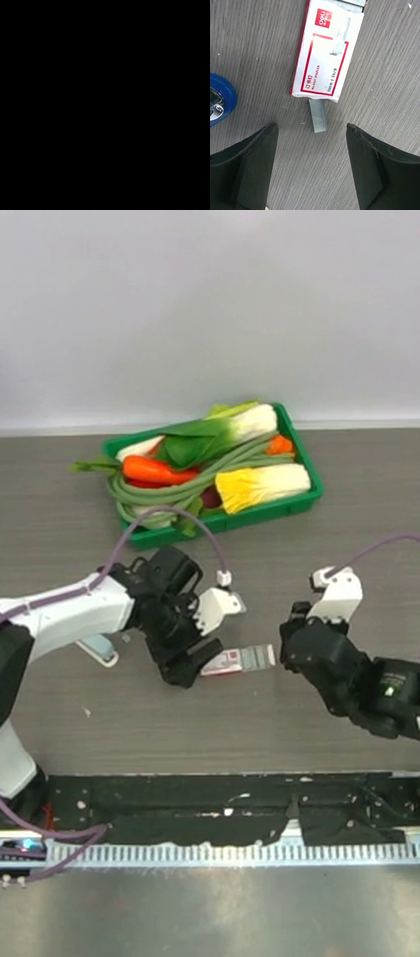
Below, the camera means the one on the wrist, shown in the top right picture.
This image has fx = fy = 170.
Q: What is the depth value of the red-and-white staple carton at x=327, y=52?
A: 0.12 metres
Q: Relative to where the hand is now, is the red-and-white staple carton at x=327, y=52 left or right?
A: right
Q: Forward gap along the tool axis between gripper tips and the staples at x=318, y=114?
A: 0.01 metres
